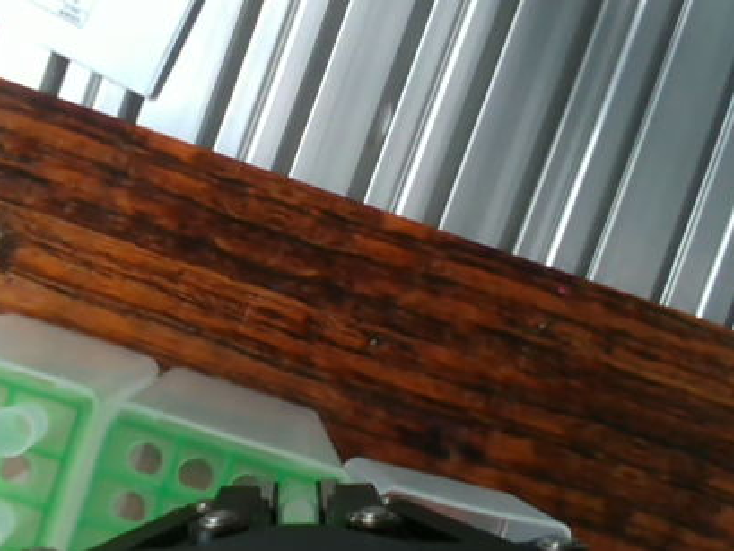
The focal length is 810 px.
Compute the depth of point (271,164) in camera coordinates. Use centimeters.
approx. 39.6 centimeters
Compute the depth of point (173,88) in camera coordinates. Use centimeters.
approx. 39.1 centimeters
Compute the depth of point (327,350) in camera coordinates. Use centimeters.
approx. 39.8 centimeters
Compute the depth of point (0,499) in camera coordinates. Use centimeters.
approx. 25.2 centimeters
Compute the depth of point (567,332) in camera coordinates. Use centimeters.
approx. 40.8 centimeters
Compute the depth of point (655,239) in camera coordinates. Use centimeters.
approx. 41.4 centimeters
